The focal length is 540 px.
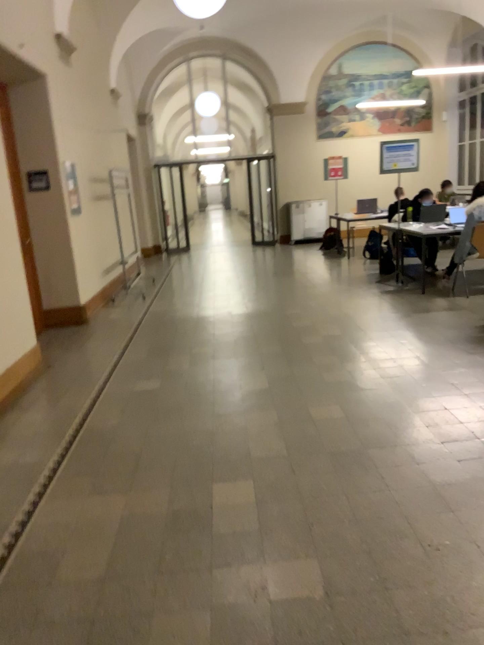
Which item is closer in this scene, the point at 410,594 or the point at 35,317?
the point at 410,594

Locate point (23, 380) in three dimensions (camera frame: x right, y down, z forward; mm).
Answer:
(-1745, 520, 4320)

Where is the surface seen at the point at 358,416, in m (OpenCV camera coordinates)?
(0.70, 0.60, 3.24)

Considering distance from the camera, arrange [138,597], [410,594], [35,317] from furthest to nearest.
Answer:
1. [35,317]
2. [138,597]
3. [410,594]

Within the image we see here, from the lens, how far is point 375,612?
175cm

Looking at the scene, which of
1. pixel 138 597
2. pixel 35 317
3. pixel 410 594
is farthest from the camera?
pixel 35 317

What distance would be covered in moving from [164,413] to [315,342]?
5.65 ft

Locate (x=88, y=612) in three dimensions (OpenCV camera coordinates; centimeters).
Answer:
(-53, 104, 188)

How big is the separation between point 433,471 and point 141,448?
1584mm

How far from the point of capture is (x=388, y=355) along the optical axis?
4.26 m

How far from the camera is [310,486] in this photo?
2531 mm

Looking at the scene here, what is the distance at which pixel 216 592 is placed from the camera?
1.92 meters

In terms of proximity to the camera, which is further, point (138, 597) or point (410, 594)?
point (138, 597)

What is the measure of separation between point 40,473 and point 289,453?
4.45 feet

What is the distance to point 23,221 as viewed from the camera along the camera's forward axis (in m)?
4.50

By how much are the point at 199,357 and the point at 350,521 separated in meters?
2.60

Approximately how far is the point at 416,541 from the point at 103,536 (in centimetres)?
128

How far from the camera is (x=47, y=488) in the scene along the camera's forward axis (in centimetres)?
275

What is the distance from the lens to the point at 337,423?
3174 mm

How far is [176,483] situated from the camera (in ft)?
8.81

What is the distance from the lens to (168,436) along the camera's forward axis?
3236 millimetres

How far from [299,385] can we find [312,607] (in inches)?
82.6
